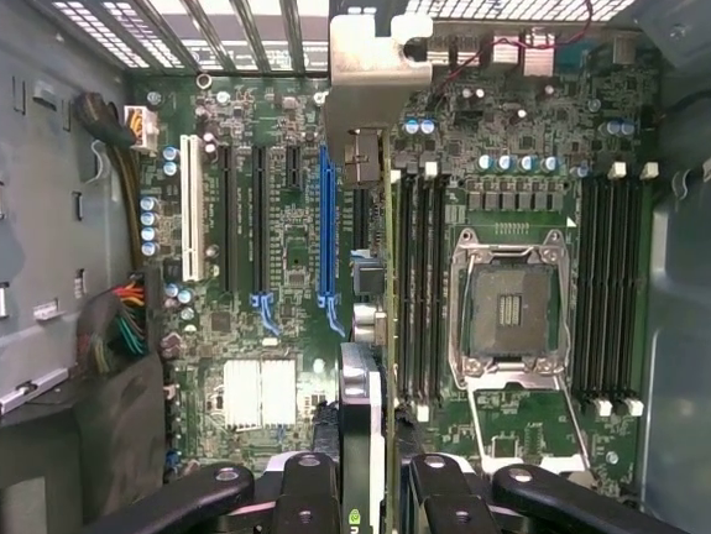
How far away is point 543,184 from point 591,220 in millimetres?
38

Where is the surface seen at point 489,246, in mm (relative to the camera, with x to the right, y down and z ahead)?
(83, -13, 307)

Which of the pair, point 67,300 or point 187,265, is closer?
point 67,300

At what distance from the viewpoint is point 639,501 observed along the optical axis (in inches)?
12.58

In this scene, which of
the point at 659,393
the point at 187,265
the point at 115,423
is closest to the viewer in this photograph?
the point at 115,423

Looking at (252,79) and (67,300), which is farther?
(252,79)

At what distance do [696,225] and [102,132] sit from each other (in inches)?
12.80

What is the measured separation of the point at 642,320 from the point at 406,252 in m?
0.161

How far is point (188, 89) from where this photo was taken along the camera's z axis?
0.958ft

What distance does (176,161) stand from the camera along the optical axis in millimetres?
290

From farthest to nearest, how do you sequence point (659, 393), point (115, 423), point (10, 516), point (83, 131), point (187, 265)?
point (659, 393) → point (187, 265) → point (83, 131) → point (115, 423) → point (10, 516)

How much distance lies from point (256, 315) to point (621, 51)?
0.264 metres

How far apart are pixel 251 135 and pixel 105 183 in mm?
88

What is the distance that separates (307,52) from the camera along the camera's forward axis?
0.855 ft

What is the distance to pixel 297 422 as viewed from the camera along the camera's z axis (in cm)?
30.9

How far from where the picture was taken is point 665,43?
25.4cm

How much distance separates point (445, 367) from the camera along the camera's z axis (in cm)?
31.2

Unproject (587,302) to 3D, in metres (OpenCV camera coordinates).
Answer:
(0.148, 0.023, 0.313)

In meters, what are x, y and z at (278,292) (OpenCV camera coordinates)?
(-0.048, 0.016, 0.304)

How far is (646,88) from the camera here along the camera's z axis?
0.309m

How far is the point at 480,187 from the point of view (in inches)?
12.06

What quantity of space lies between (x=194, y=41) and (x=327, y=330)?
178 millimetres

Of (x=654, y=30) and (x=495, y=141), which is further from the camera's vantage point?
(x=495, y=141)
